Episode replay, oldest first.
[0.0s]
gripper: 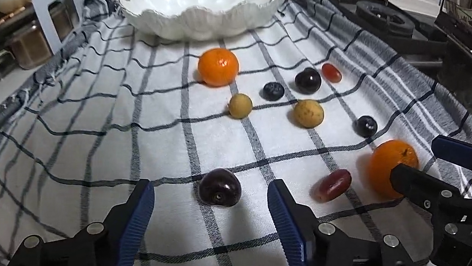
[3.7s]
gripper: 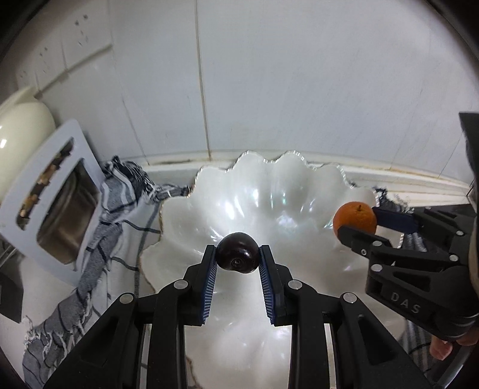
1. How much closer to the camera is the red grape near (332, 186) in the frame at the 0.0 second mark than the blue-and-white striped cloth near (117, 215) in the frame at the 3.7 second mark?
82 mm.
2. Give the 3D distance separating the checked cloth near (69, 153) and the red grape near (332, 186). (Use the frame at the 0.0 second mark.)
About 239 mm.
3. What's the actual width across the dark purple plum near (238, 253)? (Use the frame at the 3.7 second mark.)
About 27 mm.
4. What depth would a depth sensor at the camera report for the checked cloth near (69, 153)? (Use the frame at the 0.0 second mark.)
About 206 mm.
